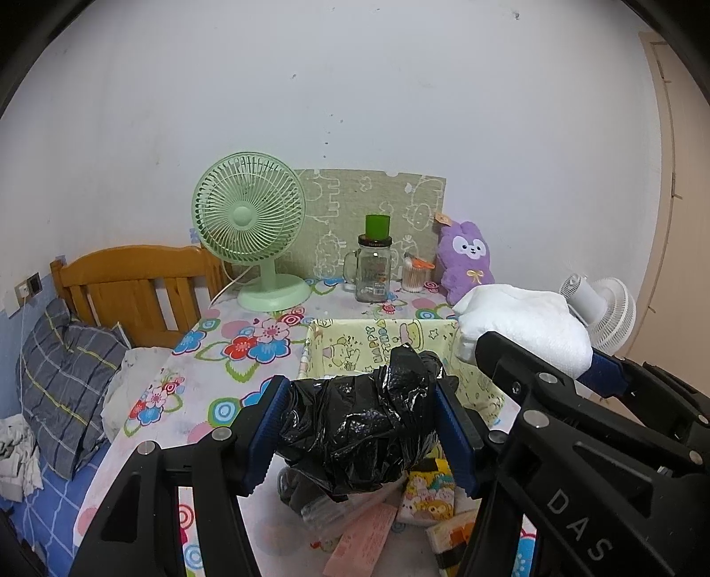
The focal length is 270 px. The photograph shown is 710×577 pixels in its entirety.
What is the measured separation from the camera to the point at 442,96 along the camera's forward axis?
49.5 cm

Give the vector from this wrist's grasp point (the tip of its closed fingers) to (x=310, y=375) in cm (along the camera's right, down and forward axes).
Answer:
(-5.0, 3.4, 14.9)

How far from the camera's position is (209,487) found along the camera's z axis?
4.8 centimetres

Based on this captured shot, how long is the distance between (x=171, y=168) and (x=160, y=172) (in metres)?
0.039

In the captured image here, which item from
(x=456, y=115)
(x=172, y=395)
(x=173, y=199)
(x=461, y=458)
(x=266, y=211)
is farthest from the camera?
(x=173, y=199)

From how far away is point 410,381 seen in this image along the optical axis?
3.73 inches

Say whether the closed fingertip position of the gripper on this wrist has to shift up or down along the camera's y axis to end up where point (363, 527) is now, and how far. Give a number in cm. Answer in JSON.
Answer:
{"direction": "down", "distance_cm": 16.1}

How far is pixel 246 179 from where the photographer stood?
38.7 centimetres

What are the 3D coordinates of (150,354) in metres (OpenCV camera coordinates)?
(-0.507, 0.109, 0.519)

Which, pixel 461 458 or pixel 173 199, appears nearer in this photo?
pixel 461 458

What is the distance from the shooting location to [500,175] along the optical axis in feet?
1.938

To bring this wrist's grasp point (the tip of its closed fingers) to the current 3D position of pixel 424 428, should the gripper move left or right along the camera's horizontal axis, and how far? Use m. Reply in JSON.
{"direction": "right", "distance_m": 0.025}

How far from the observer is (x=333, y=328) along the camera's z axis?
33.9 cm

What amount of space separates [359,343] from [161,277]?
2.211ft

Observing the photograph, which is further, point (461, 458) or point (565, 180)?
point (565, 180)

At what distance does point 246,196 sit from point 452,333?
1.256ft

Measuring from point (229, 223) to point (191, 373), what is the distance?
255 millimetres

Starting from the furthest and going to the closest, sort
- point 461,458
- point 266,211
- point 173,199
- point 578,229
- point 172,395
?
point 578,229 > point 173,199 > point 266,211 > point 172,395 > point 461,458

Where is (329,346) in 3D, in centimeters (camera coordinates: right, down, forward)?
(-3.7, 4.7, 35.0)

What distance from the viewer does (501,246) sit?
68.5 centimetres

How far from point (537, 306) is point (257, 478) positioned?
14.1 centimetres

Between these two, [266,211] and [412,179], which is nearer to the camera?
[266,211]

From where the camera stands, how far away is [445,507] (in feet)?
0.634

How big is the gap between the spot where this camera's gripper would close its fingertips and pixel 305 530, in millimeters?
186

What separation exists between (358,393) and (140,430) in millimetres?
355

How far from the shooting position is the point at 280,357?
42.1 cm

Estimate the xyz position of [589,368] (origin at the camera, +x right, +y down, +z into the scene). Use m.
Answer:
(0.121, 0.030, 0.102)
